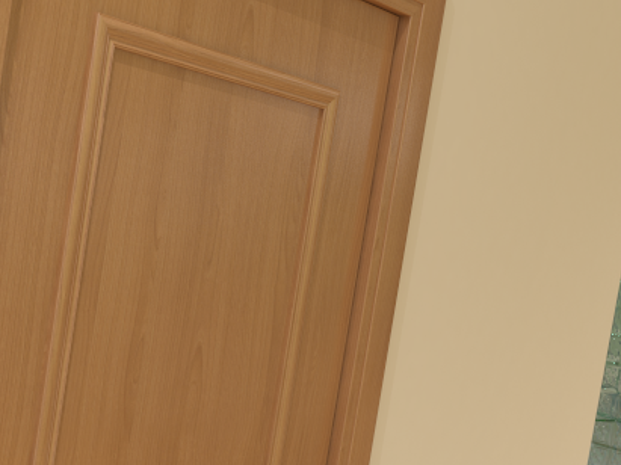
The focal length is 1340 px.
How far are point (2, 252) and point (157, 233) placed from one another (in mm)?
274

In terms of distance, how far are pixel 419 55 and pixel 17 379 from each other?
3.14ft

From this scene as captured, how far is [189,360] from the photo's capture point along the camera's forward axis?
2001 millimetres

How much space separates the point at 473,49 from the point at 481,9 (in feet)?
0.24

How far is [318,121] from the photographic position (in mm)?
2177

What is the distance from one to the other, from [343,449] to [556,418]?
35.3 inches

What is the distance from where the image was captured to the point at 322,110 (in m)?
2.18

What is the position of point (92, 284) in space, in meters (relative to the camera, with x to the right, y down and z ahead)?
(-0.29, 0.07, 1.82)

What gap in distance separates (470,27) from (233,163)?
0.68 meters

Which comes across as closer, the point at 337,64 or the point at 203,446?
the point at 203,446

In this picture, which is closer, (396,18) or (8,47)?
(8,47)

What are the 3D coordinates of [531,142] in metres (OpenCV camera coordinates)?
(0.45, -0.19, 2.75)

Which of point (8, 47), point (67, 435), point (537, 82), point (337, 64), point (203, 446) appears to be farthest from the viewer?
point (537, 82)

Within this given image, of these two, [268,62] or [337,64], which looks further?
[337,64]

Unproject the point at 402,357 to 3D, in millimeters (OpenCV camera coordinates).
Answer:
(170, 230, 2465)

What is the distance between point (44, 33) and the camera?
1707 mm

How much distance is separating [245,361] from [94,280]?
36 centimetres

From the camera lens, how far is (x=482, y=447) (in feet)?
9.10

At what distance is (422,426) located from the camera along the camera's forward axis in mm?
2560

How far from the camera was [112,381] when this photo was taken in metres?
1.88

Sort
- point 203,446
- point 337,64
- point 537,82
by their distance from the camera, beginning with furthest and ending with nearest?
point 537,82, point 337,64, point 203,446

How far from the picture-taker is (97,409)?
1860mm

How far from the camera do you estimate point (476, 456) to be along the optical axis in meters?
2.76
